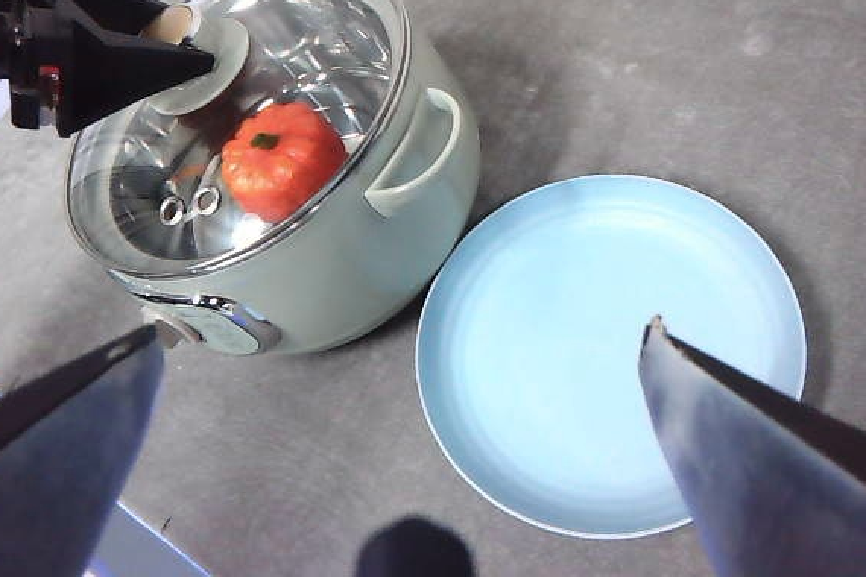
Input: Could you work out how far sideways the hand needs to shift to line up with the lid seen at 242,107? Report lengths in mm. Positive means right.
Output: -117
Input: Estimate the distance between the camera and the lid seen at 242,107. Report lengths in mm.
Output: 497
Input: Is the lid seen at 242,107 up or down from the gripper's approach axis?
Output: down
